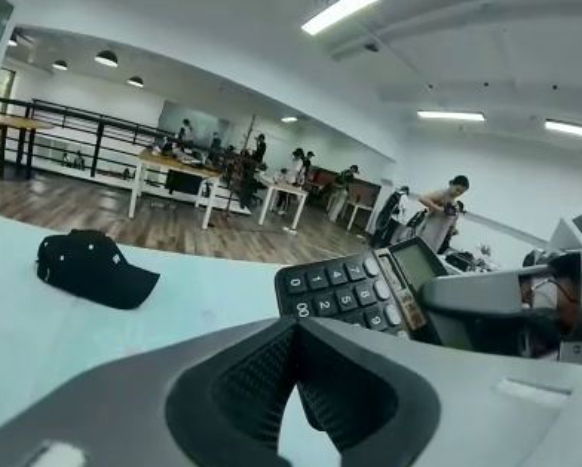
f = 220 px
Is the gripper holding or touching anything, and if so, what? It looks to be at the calculator, though it's hard to tell from this view whether it is actually gripping it.
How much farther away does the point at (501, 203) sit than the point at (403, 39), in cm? 101
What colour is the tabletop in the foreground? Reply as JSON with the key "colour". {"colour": "light blue"}
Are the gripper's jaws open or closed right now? The jaws look closed or nearly closed, with their tips meeting.
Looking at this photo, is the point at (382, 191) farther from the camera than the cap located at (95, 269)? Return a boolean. true
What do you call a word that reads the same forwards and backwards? A word that reads the same in both directions is called a palindrome.
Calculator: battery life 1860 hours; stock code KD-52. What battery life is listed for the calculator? 1860 hours
